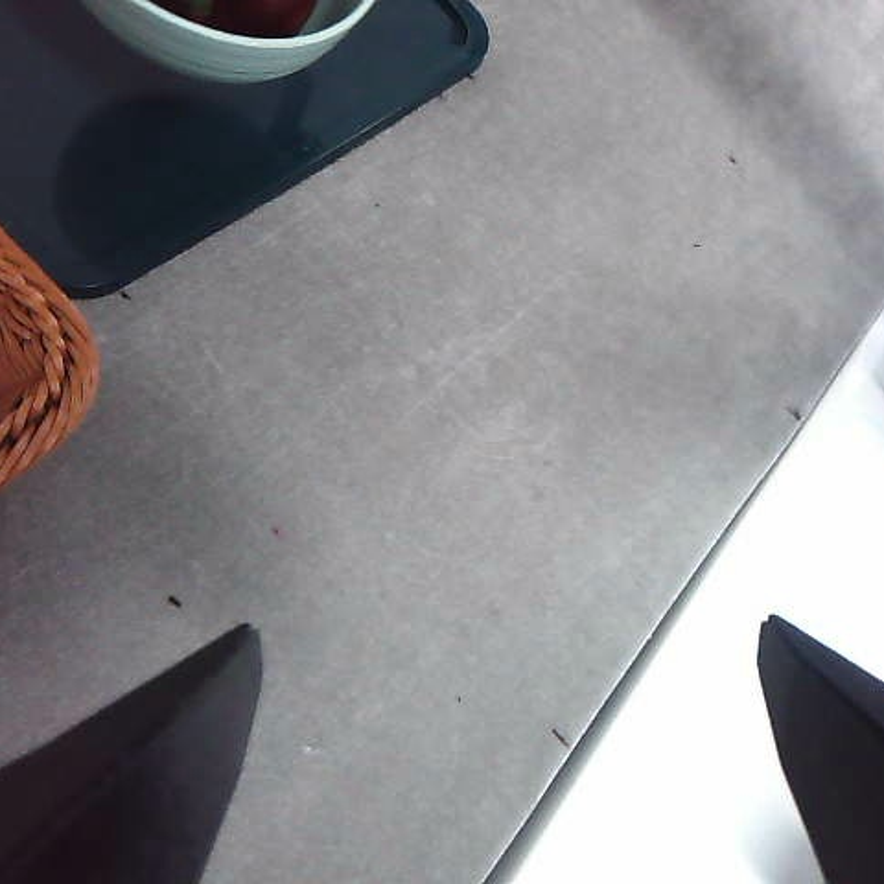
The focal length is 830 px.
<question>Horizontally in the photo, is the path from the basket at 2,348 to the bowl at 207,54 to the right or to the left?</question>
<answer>Right.</answer>
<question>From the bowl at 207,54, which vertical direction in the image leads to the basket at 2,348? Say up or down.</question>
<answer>Down.</answer>
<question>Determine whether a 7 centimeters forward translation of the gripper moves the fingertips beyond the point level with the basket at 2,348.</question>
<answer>No.</answer>
